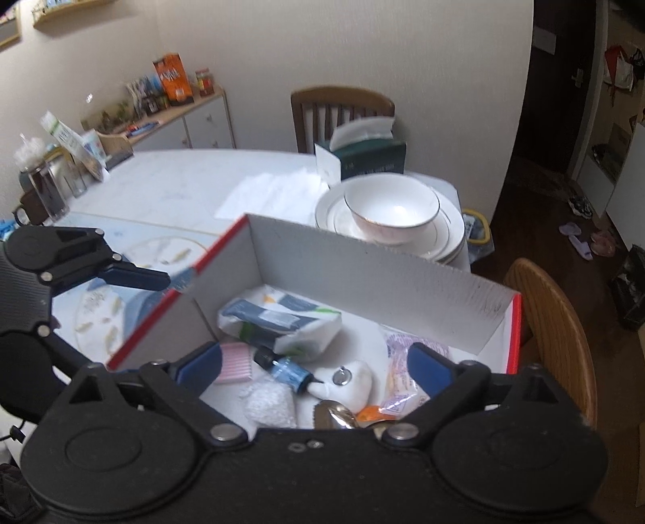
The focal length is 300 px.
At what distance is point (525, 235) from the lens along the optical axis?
5.035ft

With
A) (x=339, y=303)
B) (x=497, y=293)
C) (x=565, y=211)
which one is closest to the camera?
(x=497, y=293)

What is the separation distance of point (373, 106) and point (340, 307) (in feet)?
3.065

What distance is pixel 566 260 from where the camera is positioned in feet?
4.489

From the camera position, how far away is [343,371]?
269mm

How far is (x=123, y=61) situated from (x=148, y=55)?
0.550 ft

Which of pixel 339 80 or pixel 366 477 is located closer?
pixel 366 477

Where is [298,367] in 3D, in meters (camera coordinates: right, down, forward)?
(-0.016, 0.088, 0.276)

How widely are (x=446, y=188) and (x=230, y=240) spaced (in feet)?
1.382

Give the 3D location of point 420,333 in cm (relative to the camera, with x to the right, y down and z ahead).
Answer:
(11.4, 6.3, 30.8)

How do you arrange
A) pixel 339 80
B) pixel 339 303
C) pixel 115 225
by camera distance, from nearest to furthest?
1. pixel 339 303
2. pixel 115 225
3. pixel 339 80

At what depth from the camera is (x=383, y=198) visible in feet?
1.235

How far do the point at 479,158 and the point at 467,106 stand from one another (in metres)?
0.233

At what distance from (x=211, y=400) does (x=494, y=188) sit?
4.335 feet

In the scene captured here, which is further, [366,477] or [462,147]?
[462,147]

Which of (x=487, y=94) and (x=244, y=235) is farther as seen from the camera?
(x=487, y=94)

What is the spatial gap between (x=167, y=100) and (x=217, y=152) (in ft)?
2.480

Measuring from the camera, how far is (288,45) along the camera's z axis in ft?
3.147

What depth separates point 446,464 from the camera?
0.042 metres

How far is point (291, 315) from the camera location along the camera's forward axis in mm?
263

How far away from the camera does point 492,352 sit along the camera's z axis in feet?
0.762

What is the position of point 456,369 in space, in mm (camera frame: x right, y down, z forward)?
(48, 32, 90)

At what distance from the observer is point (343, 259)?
28.9 cm
